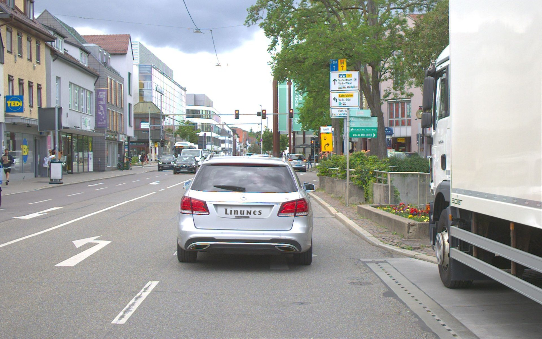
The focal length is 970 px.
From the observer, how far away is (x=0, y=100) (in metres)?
48.6

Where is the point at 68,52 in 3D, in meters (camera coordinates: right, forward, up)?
(-13.20, 63.67, 7.40)

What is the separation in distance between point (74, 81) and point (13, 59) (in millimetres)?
15251

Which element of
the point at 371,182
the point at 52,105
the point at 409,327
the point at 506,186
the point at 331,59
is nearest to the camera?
the point at 506,186

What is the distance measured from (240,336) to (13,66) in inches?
1808

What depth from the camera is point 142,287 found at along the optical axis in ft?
35.8

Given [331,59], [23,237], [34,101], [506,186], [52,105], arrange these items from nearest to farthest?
[506,186], [23,237], [331,59], [34,101], [52,105]

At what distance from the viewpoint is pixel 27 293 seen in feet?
33.6

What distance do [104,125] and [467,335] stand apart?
72925 mm

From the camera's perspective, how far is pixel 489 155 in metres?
8.52

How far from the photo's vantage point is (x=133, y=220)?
71.8 feet

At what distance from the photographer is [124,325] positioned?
8.38 metres

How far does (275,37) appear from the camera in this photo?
5553cm

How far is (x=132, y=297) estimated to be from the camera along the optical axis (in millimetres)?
9984

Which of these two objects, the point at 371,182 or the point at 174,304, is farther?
the point at 371,182

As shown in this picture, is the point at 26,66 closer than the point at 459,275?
No

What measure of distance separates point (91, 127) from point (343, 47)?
24.0 m

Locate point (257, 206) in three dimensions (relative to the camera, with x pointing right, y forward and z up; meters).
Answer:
(-0.14, 11.95, -0.50)

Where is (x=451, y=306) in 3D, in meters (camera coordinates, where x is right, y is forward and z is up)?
(1.85, 9.85, -1.42)

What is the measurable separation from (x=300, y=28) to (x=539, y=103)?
167 feet

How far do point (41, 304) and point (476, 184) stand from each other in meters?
4.38

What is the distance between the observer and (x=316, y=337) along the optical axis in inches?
318

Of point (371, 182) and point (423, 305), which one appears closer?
point (423, 305)
